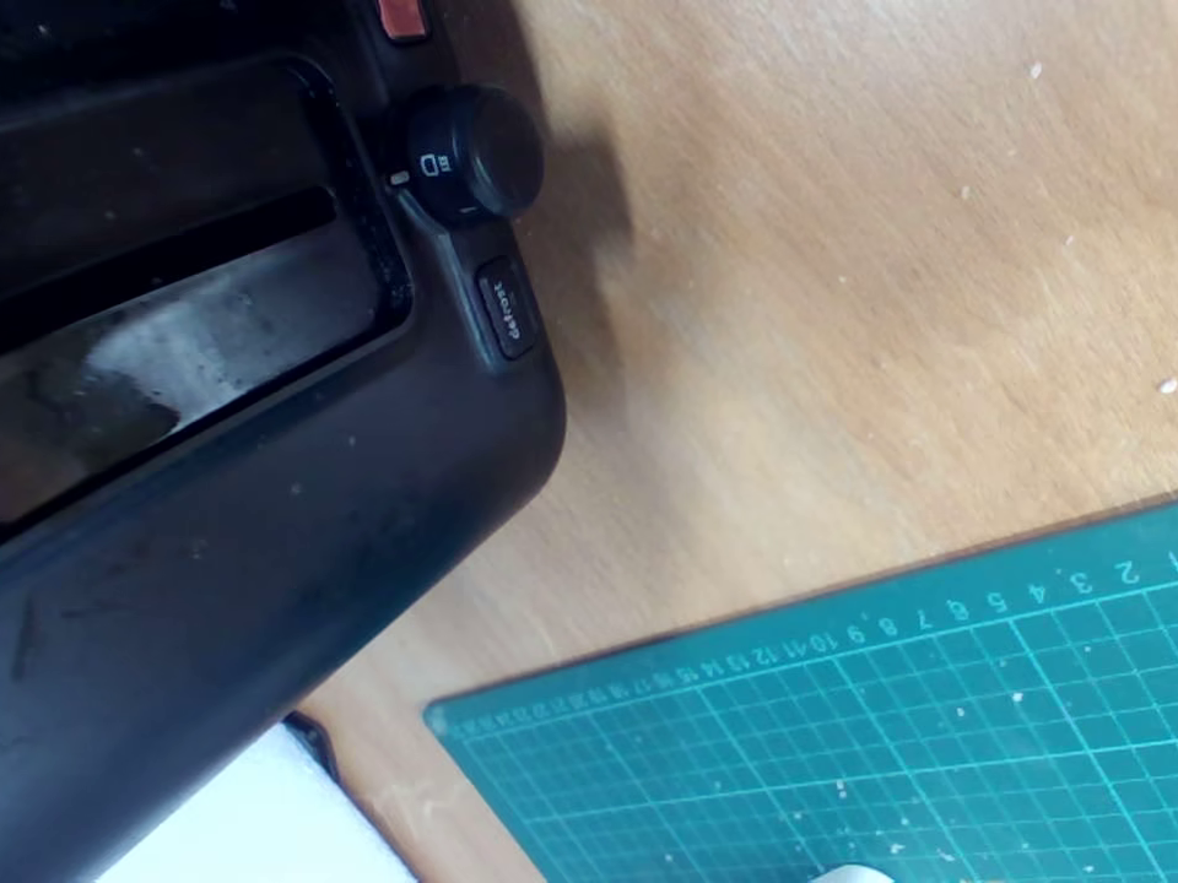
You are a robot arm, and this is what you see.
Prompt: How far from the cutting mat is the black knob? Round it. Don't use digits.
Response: Twenty-six centimetres.

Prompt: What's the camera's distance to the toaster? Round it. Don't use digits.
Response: Nineteen centimetres.

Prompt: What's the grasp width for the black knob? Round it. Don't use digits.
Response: Four centimetres.

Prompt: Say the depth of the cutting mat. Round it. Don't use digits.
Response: Thirty-four centimetres.

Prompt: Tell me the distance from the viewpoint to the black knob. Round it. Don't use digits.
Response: Twenty-three centimetres.

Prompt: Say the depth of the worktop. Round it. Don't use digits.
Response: Twenty-eight centimetres.

